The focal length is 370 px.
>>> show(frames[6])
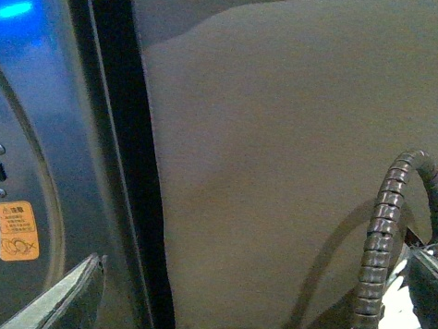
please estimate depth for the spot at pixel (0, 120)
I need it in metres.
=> about 0.247 m
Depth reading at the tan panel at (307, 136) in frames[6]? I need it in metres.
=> about 0.257 m
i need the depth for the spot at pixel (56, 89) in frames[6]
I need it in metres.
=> about 0.231 m
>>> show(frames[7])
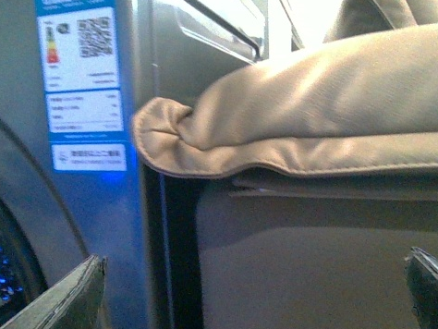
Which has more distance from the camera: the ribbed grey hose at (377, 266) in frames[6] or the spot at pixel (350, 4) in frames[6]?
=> the spot at pixel (350, 4) in frames[6]
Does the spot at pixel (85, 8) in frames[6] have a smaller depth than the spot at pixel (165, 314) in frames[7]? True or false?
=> true
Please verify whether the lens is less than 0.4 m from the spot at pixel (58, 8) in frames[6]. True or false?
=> true
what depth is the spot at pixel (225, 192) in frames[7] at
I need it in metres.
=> about 0.281 m
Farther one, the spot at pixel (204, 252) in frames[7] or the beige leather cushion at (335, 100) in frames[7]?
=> the spot at pixel (204, 252) in frames[7]
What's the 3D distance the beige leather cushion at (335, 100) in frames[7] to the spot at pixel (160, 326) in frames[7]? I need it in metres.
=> about 0.221 m
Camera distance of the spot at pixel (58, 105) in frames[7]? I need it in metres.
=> about 0.271 m
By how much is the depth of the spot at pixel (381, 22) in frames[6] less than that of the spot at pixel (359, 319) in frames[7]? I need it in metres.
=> 0.040 m
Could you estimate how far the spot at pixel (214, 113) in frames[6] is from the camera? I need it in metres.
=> about 0.255 m
